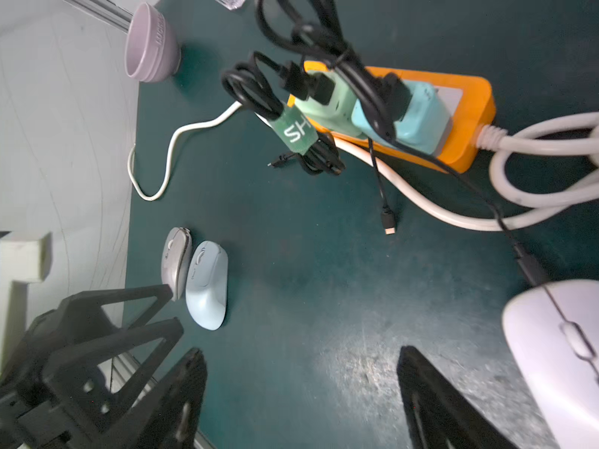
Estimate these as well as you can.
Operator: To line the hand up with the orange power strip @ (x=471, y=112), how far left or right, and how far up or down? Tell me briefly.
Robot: Translate 10.1 cm right and 7.4 cm up.
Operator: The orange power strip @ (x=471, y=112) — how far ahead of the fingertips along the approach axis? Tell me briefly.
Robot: The orange power strip @ (x=471, y=112): 9.6 cm.
